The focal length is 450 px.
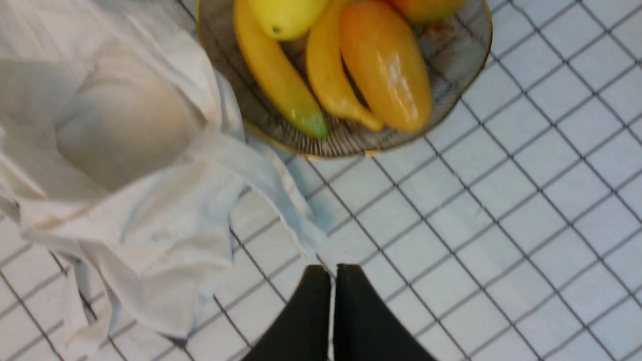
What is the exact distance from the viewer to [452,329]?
384 mm

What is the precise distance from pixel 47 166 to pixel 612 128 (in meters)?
0.455

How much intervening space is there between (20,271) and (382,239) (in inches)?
12.87

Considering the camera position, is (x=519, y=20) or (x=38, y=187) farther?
(x=519, y=20)

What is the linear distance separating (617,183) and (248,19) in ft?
1.114

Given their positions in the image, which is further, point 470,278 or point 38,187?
point 470,278

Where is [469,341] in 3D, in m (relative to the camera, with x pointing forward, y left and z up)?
(0.382, -0.123, -0.131)

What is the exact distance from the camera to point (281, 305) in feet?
1.294

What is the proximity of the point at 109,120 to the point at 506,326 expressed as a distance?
386mm

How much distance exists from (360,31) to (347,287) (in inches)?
11.25

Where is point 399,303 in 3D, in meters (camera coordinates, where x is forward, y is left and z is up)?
(0.388, -0.066, -0.101)

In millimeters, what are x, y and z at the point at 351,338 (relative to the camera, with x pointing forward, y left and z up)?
(83, -5, -28)

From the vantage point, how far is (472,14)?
0.394 metres

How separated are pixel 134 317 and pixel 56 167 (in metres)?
0.136

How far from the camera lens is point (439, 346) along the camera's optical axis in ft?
1.258

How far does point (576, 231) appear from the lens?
0.386m

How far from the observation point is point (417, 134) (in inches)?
14.89

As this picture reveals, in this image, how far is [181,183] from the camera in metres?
0.314

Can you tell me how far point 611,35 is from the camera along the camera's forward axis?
0.409m

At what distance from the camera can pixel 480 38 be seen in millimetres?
389
